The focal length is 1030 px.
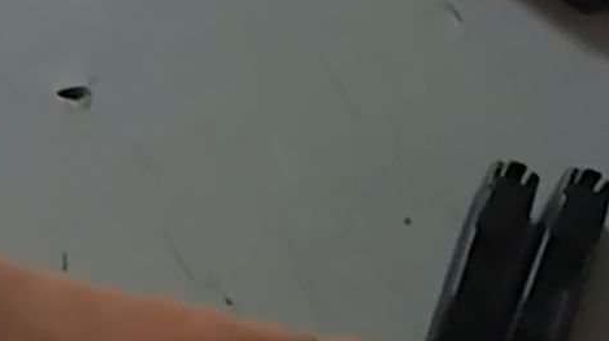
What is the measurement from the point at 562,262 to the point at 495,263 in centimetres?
2.0

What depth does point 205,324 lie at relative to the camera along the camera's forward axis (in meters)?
0.274

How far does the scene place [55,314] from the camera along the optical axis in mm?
260

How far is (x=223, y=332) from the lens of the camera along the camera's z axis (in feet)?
0.900

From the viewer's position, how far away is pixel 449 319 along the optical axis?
0.296 m

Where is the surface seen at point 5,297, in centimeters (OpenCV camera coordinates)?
(-7.5, 3.2, 25.6)

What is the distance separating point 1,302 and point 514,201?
0.151 metres

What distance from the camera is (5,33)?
0.350 metres

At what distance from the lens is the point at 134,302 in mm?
272

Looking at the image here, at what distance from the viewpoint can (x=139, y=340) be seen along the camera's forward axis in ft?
0.861

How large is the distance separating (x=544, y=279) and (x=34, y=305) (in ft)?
0.464

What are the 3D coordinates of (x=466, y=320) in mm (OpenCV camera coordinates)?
(46, 43, 295)

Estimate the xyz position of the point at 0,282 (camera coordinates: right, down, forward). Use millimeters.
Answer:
(-77, 28, 258)

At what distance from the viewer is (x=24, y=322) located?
0.255 meters

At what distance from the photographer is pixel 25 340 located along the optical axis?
252 mm
